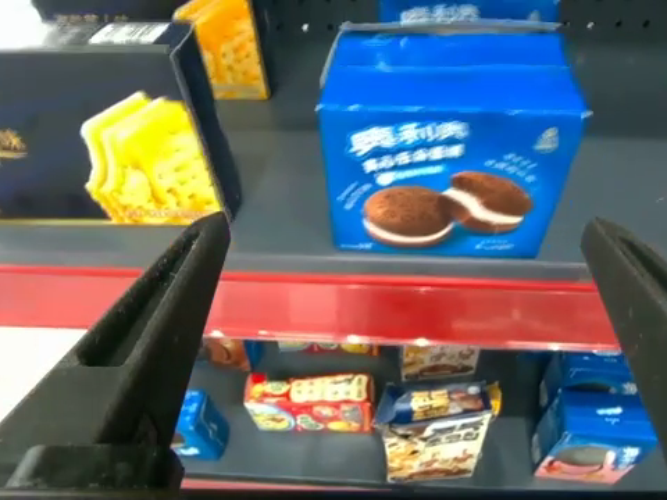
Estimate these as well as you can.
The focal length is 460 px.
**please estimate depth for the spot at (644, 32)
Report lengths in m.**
0.396 meters

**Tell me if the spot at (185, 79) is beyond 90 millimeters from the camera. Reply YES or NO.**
YES

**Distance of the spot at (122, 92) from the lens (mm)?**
222 millimeters

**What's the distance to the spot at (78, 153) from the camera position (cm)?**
24.8 centimeters

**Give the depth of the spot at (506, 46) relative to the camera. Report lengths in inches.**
8.3 inches

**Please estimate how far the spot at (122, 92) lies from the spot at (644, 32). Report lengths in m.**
0.441 meters

